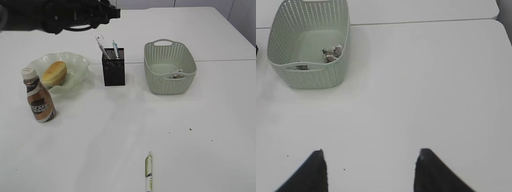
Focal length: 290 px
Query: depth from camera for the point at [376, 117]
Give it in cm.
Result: around 57.1 cm
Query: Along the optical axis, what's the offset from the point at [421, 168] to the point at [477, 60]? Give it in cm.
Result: around 54.3 cm
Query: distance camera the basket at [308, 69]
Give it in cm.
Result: around 54.3 cm
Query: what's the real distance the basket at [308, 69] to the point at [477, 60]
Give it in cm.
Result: around 36.1 cm
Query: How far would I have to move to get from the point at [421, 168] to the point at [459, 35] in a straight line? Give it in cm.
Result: around 63.1 cm
